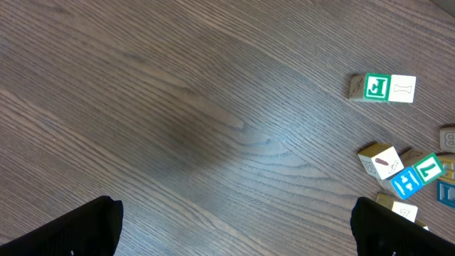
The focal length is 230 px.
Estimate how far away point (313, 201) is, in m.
0.304
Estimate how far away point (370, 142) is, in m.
0.301
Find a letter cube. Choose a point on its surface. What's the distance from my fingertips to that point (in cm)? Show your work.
Where the fingertips would meet: at (226, 210), depth ≈ 9.5 cm
Letter cube: at (379, 158), depth ≈ 27.0 cm
Forward = object depth − fingertip depth = 27.0 − 9.5 = 17.5 cm
Right of the fingertips ≈ 18.0 cm
Down from the fingertips ≈ 0.2 cm
Total distance = √(forward² + right² + down²) = √(17.5² + 18.0² + 0.2²) = 25.1 cm
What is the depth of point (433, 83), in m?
0.298
